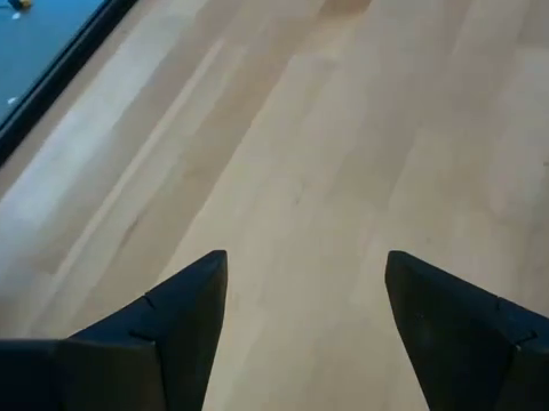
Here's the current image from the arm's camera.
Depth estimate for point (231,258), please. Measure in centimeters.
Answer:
About 29.2 cm
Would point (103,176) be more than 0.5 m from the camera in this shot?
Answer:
No
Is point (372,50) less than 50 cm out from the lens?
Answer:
Yes
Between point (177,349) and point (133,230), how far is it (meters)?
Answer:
About 0.276 m
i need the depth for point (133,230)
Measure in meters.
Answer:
About 0.324 m
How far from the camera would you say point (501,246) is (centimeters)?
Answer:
About 25.4 cm
